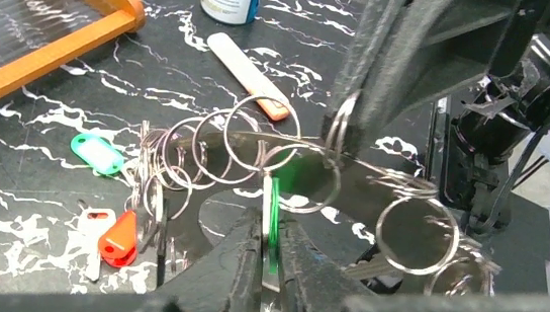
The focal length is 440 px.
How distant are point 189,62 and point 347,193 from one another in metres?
0.334

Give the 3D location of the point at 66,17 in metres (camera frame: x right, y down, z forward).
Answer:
(-0.200, -0.132, 0.420)

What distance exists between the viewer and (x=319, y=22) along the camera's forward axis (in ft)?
1.754

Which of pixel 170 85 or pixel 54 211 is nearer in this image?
pixel 54 211

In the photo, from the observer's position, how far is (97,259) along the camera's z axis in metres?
0.294

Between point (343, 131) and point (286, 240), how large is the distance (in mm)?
33

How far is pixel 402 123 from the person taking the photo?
462 millimetres

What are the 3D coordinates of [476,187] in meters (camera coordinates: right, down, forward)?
(0.194, 0.031, 0.416)

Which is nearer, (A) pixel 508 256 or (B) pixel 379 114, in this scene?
(B) pixel 379 114

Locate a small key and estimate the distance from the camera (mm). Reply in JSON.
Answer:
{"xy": [270, 198], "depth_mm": 131}

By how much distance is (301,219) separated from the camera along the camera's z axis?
358 millimetres

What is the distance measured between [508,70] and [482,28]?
0.021 m

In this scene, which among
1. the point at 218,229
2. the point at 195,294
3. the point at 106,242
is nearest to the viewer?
the point at 195,294

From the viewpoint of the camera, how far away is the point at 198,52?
0.448 metres

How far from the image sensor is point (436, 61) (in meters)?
0.150

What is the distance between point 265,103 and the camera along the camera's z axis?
413mm

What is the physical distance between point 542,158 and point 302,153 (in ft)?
1.493

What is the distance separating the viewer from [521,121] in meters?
0.394
